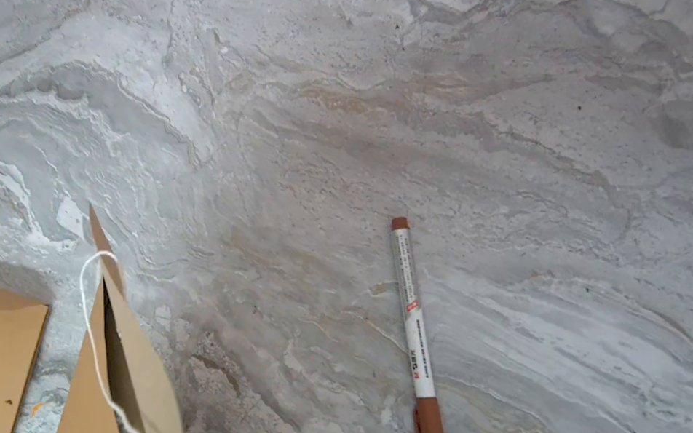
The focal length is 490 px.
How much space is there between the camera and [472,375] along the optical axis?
311 millimetres

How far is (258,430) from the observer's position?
297 mm

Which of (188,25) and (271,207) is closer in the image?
(271,207)

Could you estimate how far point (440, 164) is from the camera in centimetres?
34.9

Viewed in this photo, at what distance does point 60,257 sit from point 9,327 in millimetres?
62

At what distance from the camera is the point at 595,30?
0.374 meters

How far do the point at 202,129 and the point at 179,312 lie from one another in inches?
5.12

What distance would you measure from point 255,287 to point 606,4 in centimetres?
27.2

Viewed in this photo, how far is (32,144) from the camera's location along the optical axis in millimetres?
357

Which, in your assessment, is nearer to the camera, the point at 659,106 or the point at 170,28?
the point at 659,106

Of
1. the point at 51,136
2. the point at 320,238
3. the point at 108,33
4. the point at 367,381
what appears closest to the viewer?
the point at 367,381

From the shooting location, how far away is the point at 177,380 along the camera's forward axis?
0.998 feet

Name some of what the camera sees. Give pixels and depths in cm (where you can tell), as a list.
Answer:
- string [116, 410]
- brown-capped marker [418, 346]: 30.5 cm

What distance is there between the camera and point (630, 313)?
323 millimetres

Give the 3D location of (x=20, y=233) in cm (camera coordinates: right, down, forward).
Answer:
(-25.6, 1.1, 33.4)

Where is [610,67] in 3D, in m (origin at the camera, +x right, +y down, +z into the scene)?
(0.147, -0.081, 0.367)

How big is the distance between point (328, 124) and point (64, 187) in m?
0.209

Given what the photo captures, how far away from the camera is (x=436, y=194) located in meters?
0.342
